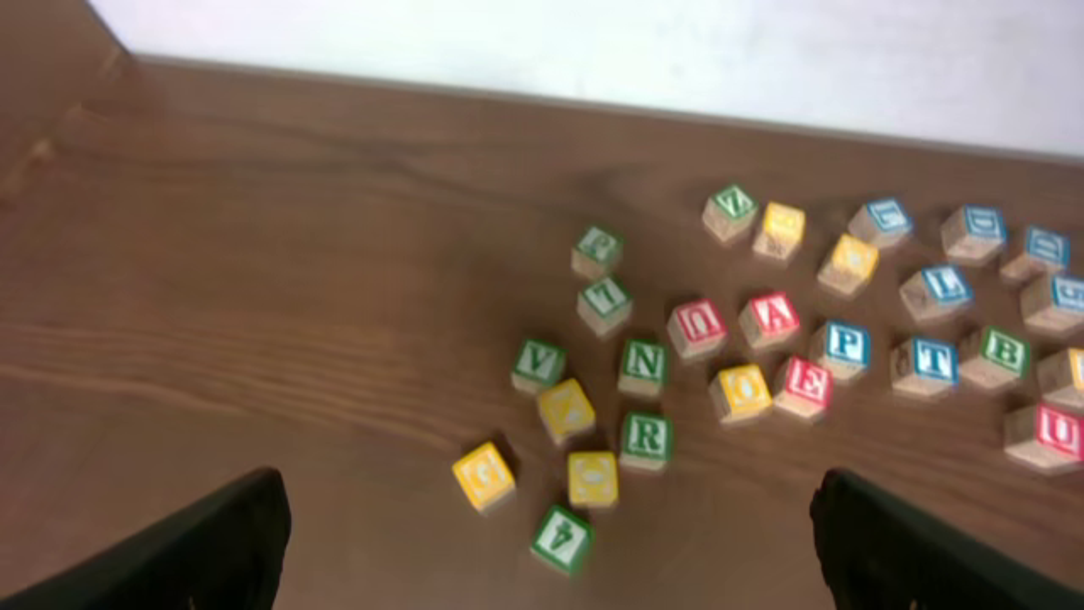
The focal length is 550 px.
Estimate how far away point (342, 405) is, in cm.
40.5
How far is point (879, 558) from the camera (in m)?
0.07
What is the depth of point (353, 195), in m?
0.49
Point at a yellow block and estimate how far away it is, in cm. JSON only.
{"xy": [593, 465], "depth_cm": 35.6}
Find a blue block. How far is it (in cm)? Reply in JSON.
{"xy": [935, 354], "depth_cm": 39.0}
